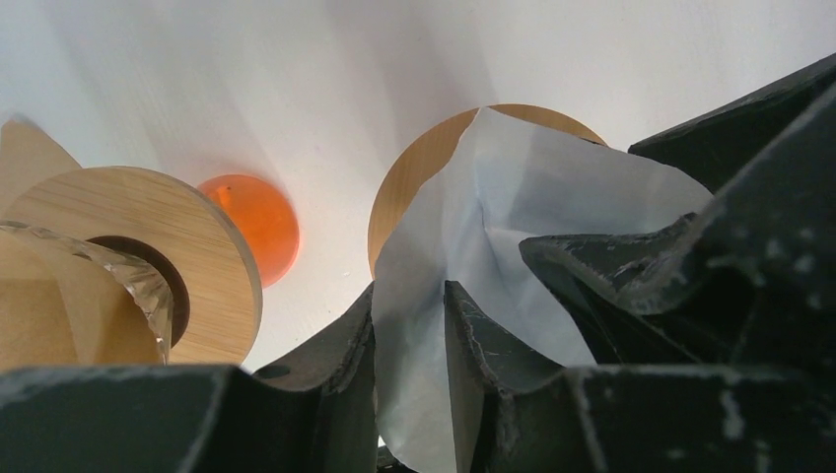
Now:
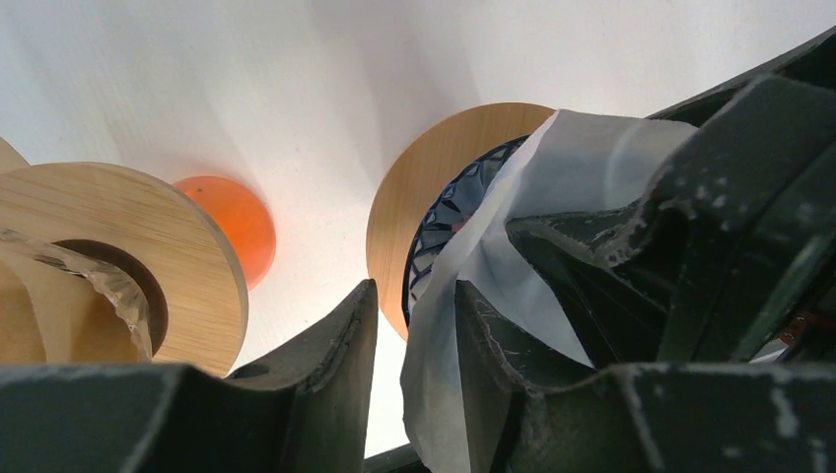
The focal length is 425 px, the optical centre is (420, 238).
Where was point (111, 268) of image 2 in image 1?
[138, 261]
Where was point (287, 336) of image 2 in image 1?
[311, 326]
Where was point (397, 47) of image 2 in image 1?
[411, 44]
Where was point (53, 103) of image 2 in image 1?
[99, 111]
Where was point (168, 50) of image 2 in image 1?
[197, 58]
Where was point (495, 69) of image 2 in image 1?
[510, 61]
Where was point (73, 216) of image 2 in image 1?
[106, 215]
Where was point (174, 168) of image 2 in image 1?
[205, 168]
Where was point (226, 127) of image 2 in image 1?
[251, 128]
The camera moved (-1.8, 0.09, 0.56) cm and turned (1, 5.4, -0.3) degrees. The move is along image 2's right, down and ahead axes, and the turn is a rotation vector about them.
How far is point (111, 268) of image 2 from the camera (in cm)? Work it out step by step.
Same point in image 1: (138, 261)
Lens distortion: small
Without the rotation = (138, 261) rotated by (-1, -5.4, 0.3) degrees = (76, 269)
Disparity in x = 76 - 111 = -35 px
Pixels from centre = 76 - 420 = -344 px
Depth = (focal length * move right - pixels from centre * move ahead) / disparity = (425 * (-1.8) - (-344) * 0.56) / (-35) = (-765 - (-192.64)) / (-35) = -572.36 / (-35) = 16.4 cm
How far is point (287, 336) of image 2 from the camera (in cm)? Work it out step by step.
Same point in image 1: (311, 326)
Lens distortion: small
Without the rotation = (311, 326) rotated by (-1, -5.4, 0.3) degrees = (266, 336)
Disparity in x = 266 - 287 = -21 px
Pixels from centre = 266 - 420 = -154 px
Depth = (focal length * move right - pixels from centre * move ahead) / disparity = (425 * (-1.8) - (-154) * 0.56) / (-21) = (-765 - (-86.24)) / (-21) = -678.76 / (-21) = 32.3 cm
